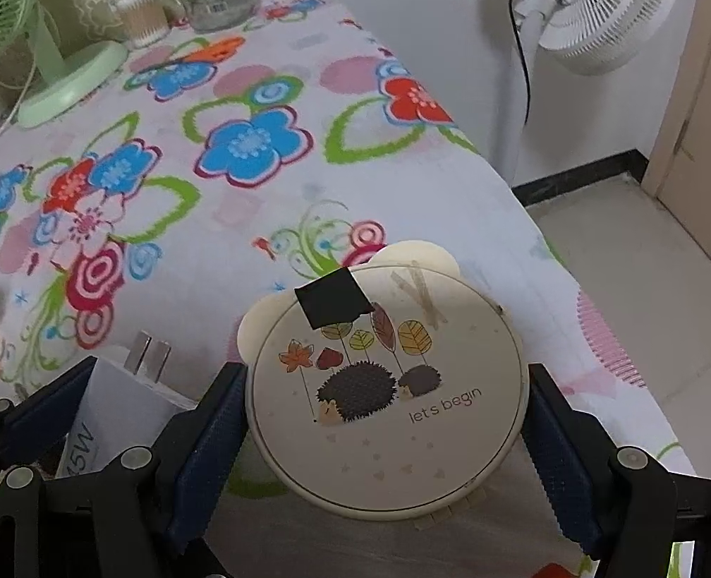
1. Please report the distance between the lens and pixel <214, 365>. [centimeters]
I'd say 18.5 cm.
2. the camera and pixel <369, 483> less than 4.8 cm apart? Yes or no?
no
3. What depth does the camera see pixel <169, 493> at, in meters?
Maybe 0.071 m.
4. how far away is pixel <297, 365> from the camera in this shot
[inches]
Around 4.5 in.
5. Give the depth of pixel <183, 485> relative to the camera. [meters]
It's 0.073 m away.
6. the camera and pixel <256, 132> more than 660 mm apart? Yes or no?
no
